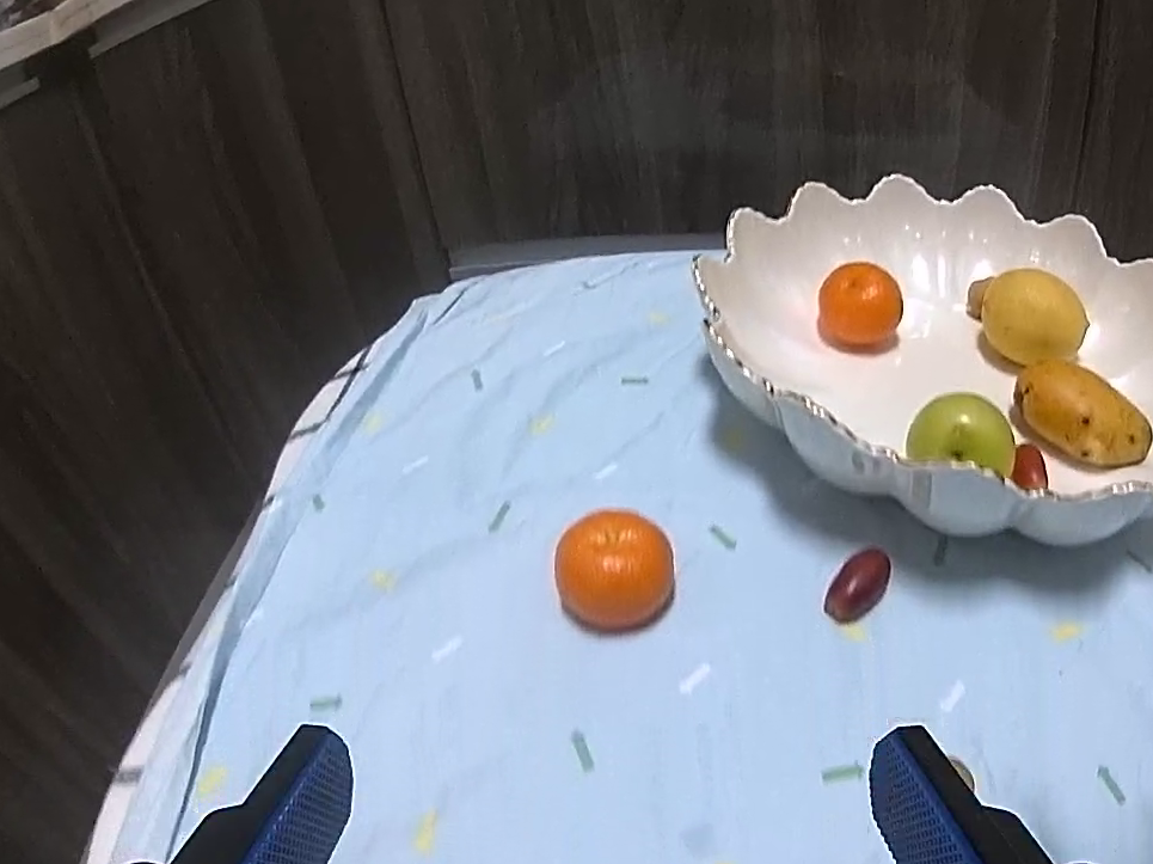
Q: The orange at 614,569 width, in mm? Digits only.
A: 44
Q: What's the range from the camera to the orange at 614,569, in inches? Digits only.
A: 10.4
